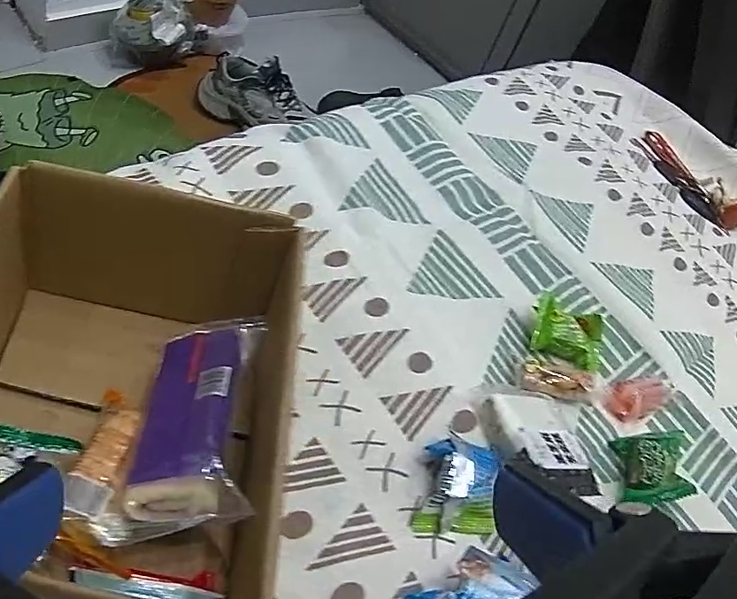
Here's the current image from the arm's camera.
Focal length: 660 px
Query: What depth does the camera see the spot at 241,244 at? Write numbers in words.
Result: three hundred thirty-three millimetres
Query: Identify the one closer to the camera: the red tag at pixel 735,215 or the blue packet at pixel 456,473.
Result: the blue packet
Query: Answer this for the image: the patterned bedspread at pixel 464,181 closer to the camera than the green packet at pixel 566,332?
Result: no
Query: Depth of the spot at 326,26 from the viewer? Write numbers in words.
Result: one thousand six hundred thirteen millimetres
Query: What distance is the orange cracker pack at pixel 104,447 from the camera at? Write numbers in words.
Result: two hundred seventy-eight millimetres
